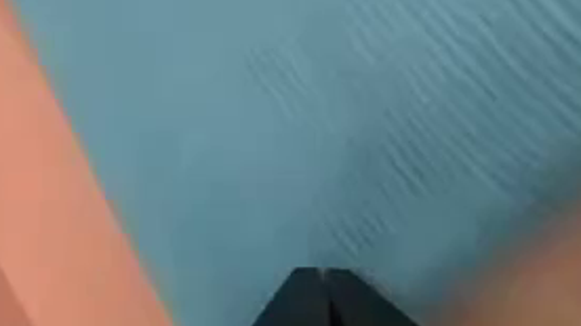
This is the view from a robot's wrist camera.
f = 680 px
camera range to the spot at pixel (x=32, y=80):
16.1 centimetres.
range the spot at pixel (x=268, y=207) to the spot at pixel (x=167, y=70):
3.8 centimetres.
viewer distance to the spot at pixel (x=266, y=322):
8.3 centimetres.
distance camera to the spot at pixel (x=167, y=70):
14.2 centimetres.
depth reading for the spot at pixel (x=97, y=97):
15.0 centimetres.
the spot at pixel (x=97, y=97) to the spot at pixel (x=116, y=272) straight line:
3.9 centimetres.
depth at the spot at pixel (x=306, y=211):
12.2 centimetres.
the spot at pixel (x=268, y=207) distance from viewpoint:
12.6 centimetres.
